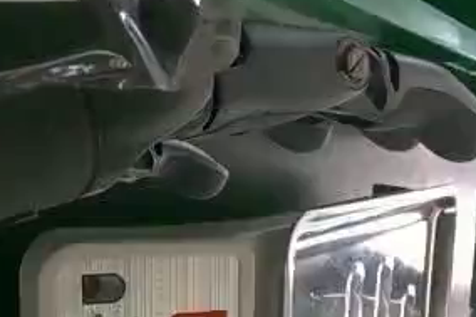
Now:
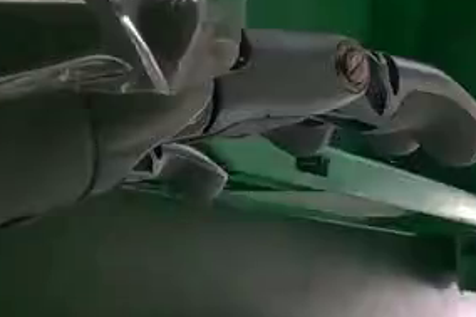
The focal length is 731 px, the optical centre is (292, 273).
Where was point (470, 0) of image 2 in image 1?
out of view
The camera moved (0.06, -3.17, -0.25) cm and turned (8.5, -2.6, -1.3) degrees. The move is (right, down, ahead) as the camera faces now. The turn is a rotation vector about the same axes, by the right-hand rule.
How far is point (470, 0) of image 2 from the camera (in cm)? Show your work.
In image 1: out of view, so can't triangulate
Depth ≈ 53.3 cm
